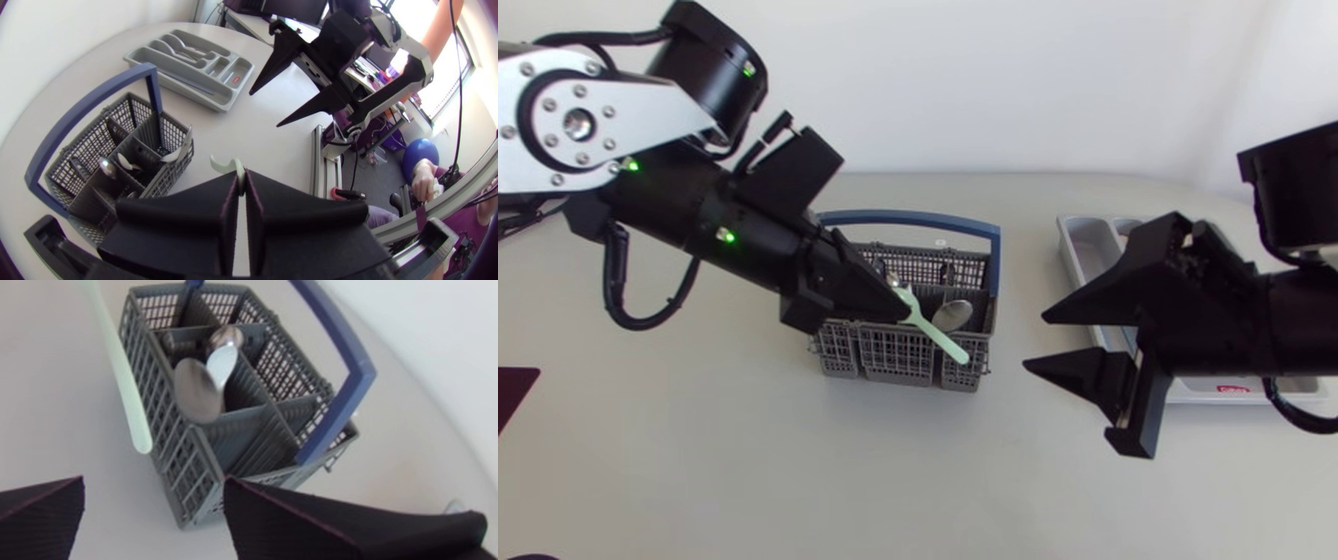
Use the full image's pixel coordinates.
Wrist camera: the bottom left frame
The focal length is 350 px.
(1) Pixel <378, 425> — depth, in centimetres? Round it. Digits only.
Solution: 53
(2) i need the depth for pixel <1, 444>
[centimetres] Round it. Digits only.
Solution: 28
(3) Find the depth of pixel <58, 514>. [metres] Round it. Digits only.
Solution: 0.08
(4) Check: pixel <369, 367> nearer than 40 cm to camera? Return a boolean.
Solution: true
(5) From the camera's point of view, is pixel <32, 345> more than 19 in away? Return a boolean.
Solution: false
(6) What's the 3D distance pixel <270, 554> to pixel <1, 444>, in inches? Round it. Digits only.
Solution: 12
